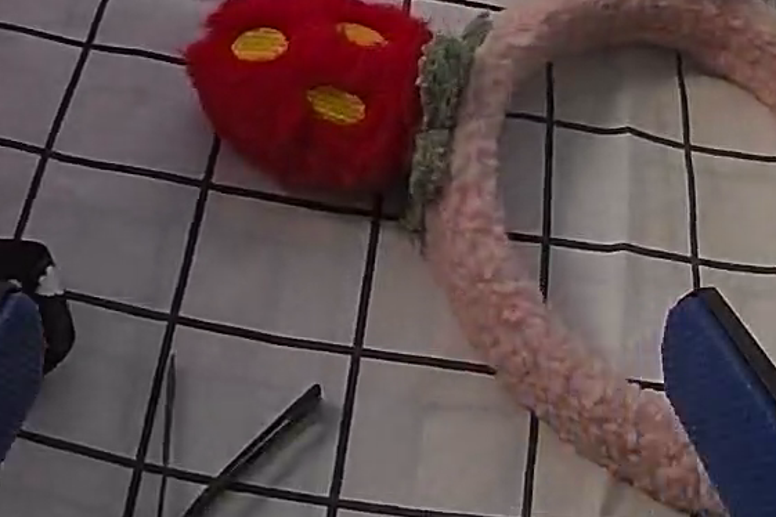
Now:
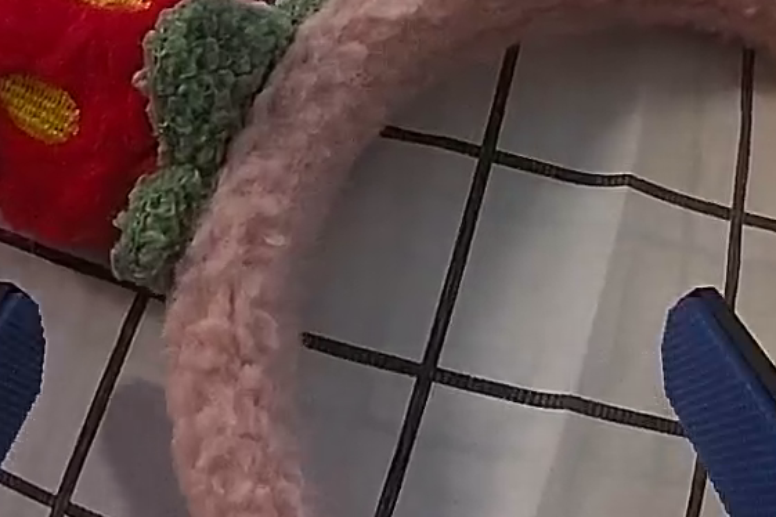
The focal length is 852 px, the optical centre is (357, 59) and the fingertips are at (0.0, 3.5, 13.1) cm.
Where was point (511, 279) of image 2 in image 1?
[579, 187]
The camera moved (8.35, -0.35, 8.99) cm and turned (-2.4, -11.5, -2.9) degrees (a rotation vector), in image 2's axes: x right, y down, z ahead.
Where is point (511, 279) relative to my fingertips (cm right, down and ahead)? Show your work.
Same point in image 1: (579, 187)
Lens distortion: small
With the camera's turn undone = (579, 187) rotated by (2.4, 11.5, 2.9) degrees = (766, 175)
Disparity in x = 766 - 511 = 255 px
Pixels from centre = 766 - 357 = 409 px
Depth = (focal length × move right - pixels from centre × move ahead) / disparity = (852 × 8.35 - 409 × 8.99) / 255 = (7114.2 - 3676.91) / 255 = 3437.29 / 255 = 13.5 cm
Right of the camera = (x - centre x) × depth / focal length = (511 - 357) × 13.5 / 852 = 2.4 cm
Down from the camera = (y - centre y) × depth / focal length = (279 - 59) × 13.5 / 852 = 3.5 cm
Offset = (right, down, depth) - fingertips = (2.4, 3.5, 13.5) - (0.0, 3.5, 13.1) = (2.4, 0.0, 0.4) cm
Is that point where the fingertips would close? maybe
